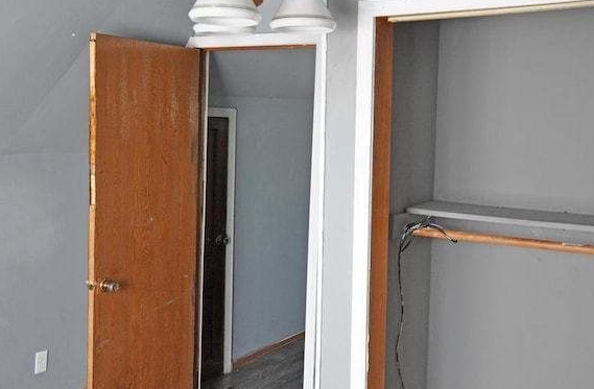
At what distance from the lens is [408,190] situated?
111 inches

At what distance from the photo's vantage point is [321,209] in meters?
2.60

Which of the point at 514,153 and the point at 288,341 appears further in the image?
the point at 288,341

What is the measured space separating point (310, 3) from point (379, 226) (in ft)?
2.63

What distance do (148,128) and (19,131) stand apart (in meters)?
0.65

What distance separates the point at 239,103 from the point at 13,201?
1.48m

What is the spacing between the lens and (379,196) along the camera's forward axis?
2563 millimetres

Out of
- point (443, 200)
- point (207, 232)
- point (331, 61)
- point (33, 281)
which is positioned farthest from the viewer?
point (207, 232)

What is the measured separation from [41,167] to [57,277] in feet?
1.89

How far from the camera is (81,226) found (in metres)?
3.94

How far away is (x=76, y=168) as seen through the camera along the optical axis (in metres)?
3.87

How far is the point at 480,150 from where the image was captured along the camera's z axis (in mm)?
2910

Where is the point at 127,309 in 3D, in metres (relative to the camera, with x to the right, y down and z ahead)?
(-0.72, 0.49, 3.26)

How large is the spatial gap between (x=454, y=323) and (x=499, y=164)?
0.66 m

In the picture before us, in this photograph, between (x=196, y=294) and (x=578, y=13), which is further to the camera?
(x=196, y=294)

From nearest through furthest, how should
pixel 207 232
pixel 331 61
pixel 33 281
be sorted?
pixel 331 61 → pixel 33 281 → pixel 207 232

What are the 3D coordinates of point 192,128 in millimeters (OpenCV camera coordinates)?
(-493, -311, 3582)

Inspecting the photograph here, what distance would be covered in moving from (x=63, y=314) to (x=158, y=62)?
1451mm

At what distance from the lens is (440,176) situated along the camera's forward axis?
301 cm

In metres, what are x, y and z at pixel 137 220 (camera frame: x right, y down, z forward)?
(-0.69, 0.11, 3.27)

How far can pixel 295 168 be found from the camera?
4.97 meters

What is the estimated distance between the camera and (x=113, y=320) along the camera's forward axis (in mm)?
3173

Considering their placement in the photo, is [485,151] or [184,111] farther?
[184,111]
